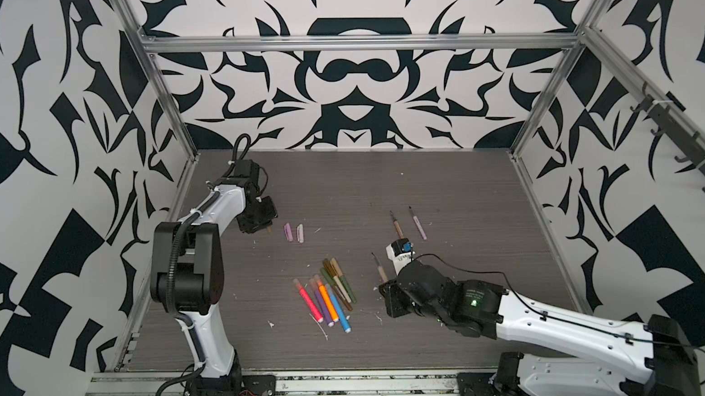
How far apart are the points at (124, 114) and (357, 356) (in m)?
0.853
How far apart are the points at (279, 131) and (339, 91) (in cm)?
26.9
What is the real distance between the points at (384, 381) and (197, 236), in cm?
54.4
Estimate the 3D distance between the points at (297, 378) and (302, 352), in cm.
5.5
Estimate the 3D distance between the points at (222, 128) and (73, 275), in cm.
62.8
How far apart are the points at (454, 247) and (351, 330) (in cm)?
38.5
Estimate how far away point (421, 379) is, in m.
0.786
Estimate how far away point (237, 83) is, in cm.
106.7
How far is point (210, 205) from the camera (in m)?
0.601
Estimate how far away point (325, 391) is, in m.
0.762
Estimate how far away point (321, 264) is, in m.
0.949
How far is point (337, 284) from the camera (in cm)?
90.9
